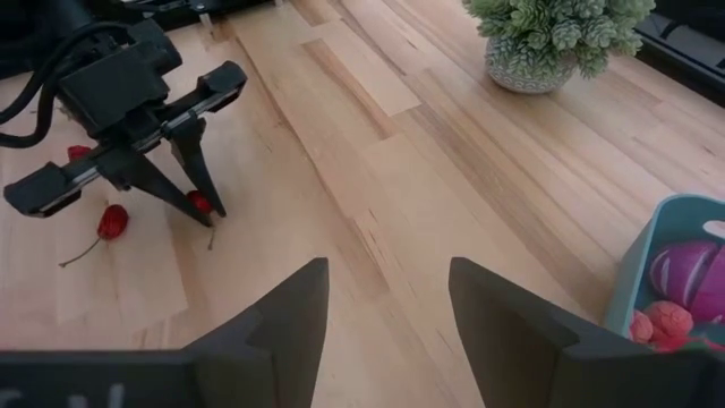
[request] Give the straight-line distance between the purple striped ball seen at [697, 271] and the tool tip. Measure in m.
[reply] approx 0.231 meters
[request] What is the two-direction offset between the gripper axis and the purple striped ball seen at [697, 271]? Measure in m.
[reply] 0.199 meters right, 0.061 meters down
